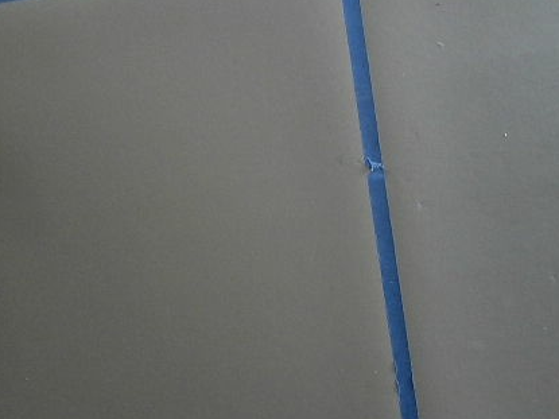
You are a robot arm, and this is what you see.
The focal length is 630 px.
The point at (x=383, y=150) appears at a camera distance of 36.3 cm.
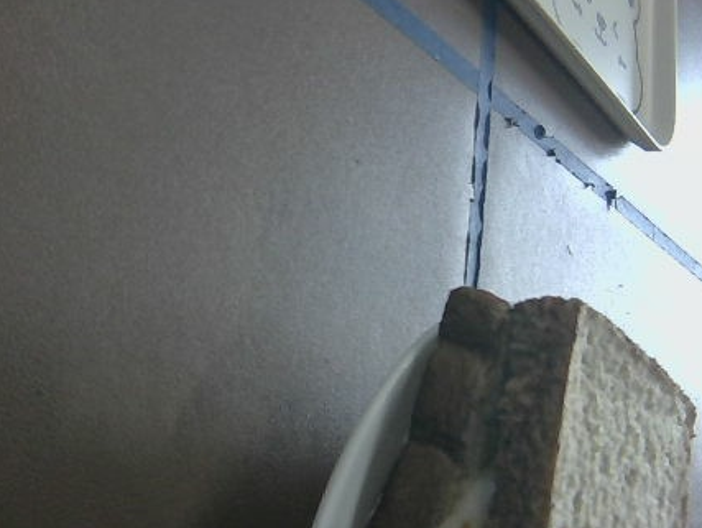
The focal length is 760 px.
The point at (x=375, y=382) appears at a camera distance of 22.6 cm.
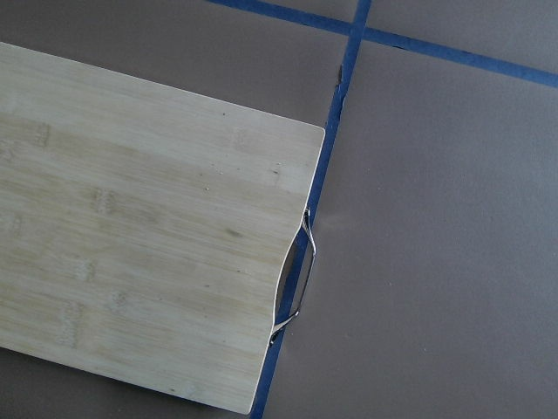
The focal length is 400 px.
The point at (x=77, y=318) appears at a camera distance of 33.3 cm.
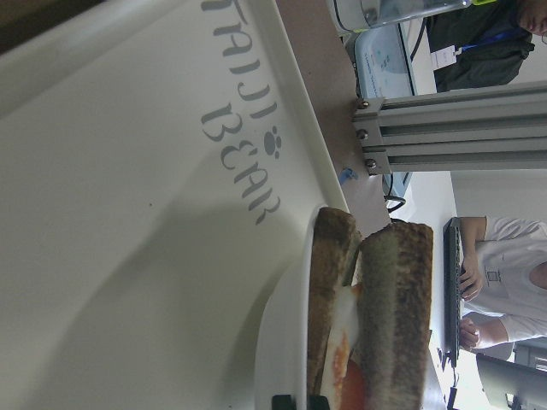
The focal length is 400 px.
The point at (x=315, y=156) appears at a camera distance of 29.1 cm.
